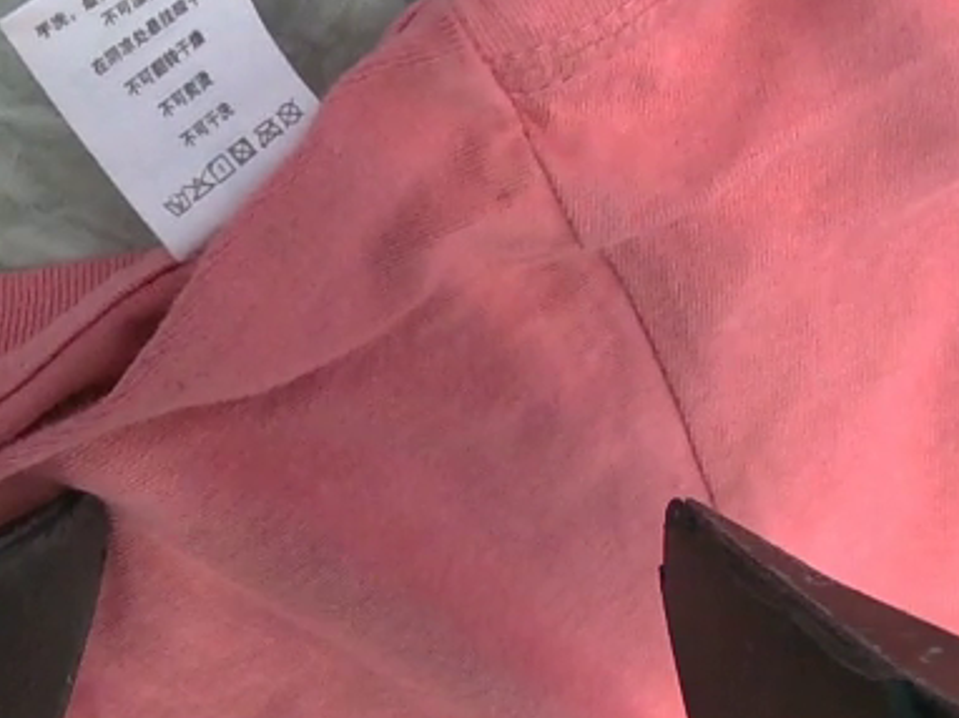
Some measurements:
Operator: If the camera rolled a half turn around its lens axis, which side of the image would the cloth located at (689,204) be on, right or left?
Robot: left
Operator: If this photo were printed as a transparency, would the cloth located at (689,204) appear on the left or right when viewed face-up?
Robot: right
